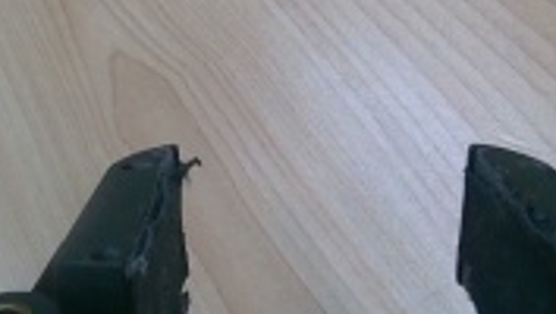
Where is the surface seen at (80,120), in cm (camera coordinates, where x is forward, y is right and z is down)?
(22.1, -6.4, -1.2)

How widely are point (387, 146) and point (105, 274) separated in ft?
0.441

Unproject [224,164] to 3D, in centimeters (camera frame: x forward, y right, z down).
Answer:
(20.3, -1.6, 0.2)

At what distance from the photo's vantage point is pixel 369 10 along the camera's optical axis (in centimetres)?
22.0

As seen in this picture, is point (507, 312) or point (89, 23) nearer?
point (507, 312)

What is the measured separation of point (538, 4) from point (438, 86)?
42mm

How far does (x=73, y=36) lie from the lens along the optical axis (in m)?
0.238

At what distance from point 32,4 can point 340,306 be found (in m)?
0.159

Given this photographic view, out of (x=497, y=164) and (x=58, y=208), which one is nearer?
(x=497, y=164)

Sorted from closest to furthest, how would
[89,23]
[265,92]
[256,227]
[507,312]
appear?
1. [507,312]
2. [256,227]
3. [265,92]
4. [89,23]

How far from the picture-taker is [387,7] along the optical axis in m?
0.219

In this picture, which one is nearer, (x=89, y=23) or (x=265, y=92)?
(x=265, y=92)

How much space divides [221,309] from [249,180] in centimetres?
3.8

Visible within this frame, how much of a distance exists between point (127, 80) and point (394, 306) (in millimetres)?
113

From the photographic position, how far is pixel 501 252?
8.9 centimetres

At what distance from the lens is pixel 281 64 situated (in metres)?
0.216

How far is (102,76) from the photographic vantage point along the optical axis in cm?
22.7

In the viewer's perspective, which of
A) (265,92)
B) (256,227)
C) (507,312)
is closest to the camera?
(507,312)

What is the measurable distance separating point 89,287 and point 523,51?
16.6 cm

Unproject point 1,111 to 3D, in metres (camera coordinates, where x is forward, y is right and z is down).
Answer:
(0.229, -0.093, -0.015)

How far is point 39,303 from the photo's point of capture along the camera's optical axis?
72 mm

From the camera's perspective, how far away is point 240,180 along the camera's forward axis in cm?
20.0

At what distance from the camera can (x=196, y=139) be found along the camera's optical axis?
0.687ft
